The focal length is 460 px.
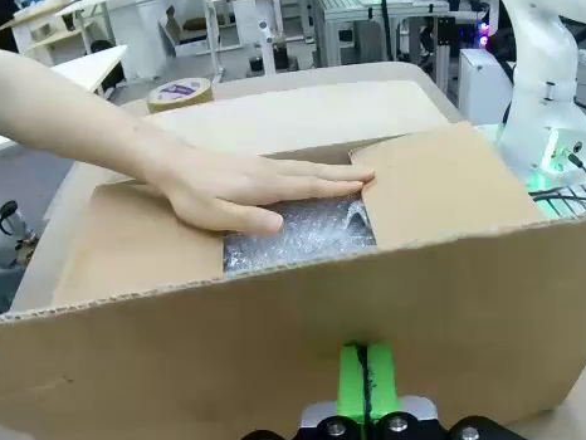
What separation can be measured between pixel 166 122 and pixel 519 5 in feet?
1.90

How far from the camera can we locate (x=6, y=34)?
323.4cm

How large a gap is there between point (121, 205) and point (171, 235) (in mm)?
73

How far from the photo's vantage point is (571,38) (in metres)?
0.61

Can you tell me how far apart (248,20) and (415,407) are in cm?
388.4

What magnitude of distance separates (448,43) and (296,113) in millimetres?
1965

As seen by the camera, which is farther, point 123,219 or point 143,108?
point 143,108

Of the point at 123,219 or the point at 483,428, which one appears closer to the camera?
the point at 483,428

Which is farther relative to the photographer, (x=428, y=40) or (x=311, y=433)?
(x=428, y=40)

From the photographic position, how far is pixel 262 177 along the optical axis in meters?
0.35

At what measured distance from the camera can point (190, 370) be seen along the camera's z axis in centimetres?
15.7

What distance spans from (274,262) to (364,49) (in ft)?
9.10

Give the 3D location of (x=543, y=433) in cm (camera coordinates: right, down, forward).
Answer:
(17.8, 15.2, 26.5)

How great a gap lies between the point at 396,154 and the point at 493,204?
0.335ft

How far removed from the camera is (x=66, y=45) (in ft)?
11.54

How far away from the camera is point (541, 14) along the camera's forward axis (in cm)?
60.9

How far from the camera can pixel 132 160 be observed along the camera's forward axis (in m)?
0.35

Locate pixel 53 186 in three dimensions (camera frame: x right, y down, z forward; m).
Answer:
(-1.287, -0.190, 2.210)

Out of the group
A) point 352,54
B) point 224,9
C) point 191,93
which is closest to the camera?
point 191,93

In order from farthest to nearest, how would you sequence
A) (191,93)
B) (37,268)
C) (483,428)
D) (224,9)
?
(224,9)
(191,93)
(37,268)
(483,428)

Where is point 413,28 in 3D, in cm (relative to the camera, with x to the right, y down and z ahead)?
(60.5, -100.7, 217.1)

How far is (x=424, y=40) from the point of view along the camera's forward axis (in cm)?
220.9

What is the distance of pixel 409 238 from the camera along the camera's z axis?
0.30m
